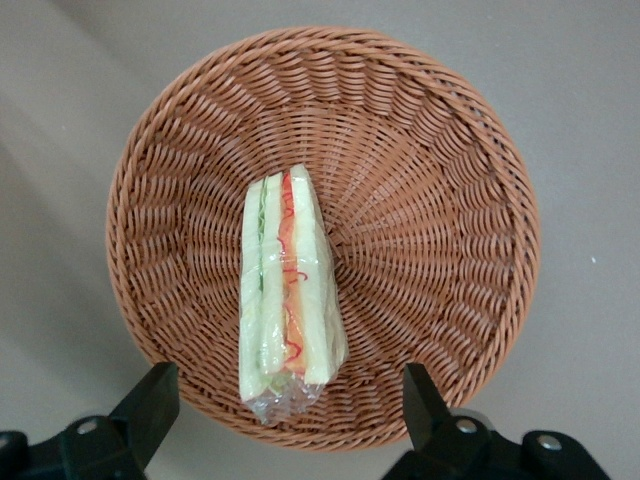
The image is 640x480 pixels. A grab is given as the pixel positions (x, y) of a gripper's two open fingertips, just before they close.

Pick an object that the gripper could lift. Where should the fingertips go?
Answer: [[215, 318], [357, 320]]

